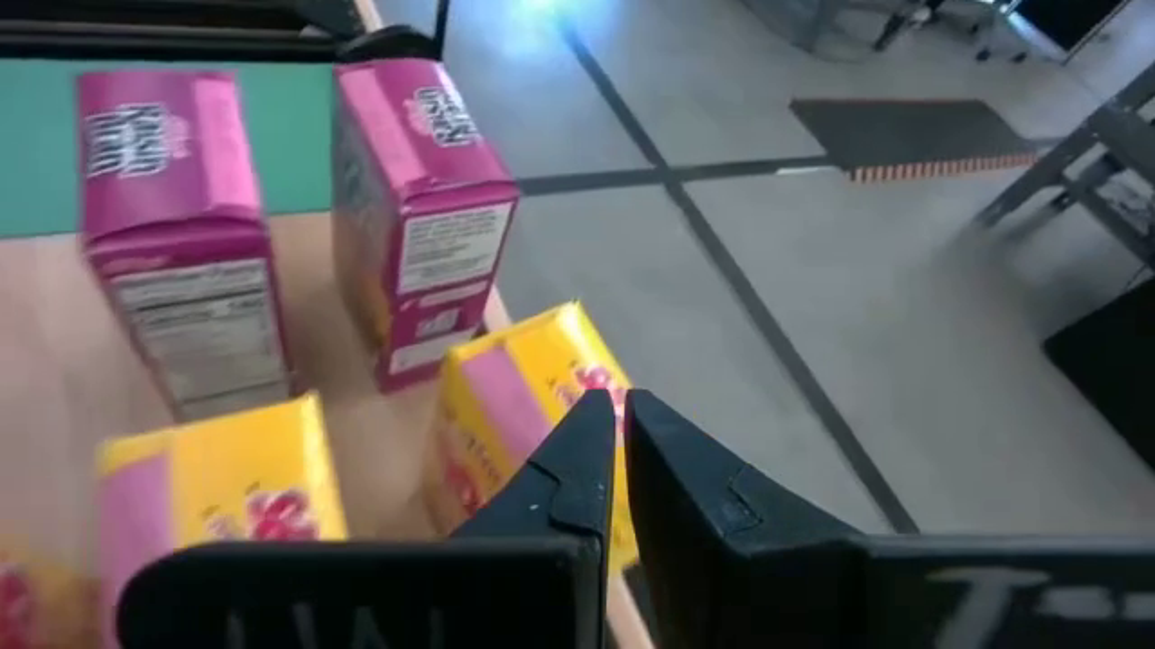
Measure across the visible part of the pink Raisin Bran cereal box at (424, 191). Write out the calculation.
Physical size ≈ 13.2 cm
Endpoints: (422, 59), (428, 377)
Size in pixels = √((428 - 422)² + (377 - 59)²) = 318 px
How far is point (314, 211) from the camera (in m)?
0.32
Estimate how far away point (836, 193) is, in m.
2.09
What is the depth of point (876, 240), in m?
1.98
